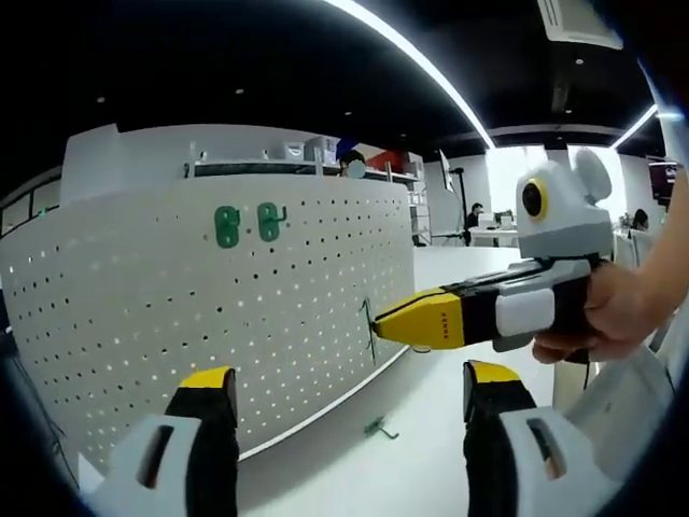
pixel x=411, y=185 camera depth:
435 cm
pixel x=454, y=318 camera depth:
10 cm
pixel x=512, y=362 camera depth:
35 cm
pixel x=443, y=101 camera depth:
276 cm
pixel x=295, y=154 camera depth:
248 cm
